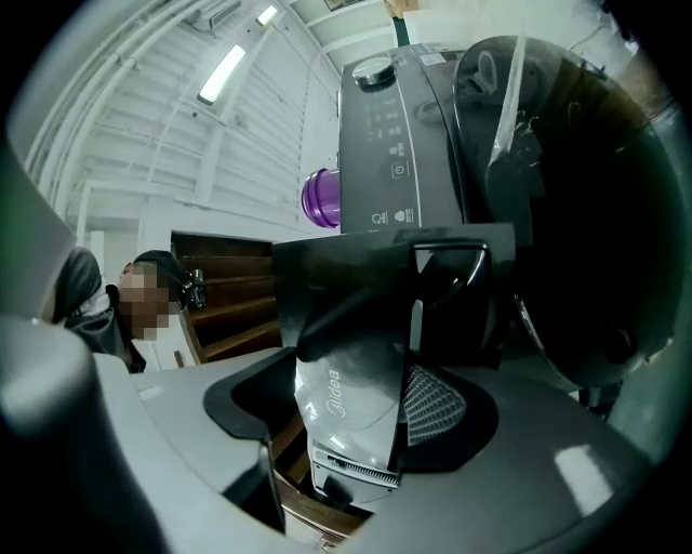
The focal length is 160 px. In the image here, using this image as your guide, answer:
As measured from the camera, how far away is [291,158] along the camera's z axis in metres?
2.45

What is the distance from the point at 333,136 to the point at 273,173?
2.81 meters

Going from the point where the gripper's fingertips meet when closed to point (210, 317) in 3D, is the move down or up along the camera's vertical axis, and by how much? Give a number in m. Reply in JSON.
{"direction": "down", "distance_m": 0.289}

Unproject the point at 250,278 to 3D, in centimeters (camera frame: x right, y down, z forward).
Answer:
(-98.4, 6.9, 152.5)

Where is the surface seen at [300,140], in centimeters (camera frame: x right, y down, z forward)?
(-90.5, -253.3, 258.9)

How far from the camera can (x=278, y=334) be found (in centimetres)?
145.5

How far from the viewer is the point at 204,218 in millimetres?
1147

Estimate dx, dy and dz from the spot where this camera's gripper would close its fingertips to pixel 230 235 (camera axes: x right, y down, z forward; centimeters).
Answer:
(-114.7, -41.5, 130.2)

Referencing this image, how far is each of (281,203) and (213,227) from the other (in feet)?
4.35

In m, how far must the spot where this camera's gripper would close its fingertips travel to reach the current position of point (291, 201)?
2.89

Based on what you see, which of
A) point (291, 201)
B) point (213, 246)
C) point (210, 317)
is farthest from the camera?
point (291, 201)

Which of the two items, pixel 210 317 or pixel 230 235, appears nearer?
pixel 210 317

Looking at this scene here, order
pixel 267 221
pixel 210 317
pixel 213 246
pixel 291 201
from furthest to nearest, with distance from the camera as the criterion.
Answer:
pixel 291 201 → pixel 267 221 → pixel 213 246 → pixel 210 317

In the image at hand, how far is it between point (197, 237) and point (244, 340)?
1072mm

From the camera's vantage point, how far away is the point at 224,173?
1.46m

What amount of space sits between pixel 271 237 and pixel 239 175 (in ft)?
2.95

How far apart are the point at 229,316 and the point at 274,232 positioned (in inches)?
46.67

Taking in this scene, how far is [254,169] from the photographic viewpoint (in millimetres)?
1829

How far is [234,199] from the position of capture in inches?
64.14

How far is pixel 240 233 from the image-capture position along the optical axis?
1.51 metres

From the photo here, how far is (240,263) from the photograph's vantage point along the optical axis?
1540 millimetres

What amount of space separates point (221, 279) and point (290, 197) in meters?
1.83

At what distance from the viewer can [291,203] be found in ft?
8.43

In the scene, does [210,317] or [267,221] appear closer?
[210,317]

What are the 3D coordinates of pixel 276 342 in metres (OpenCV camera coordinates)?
(-0.678, 0.677, 1.426)
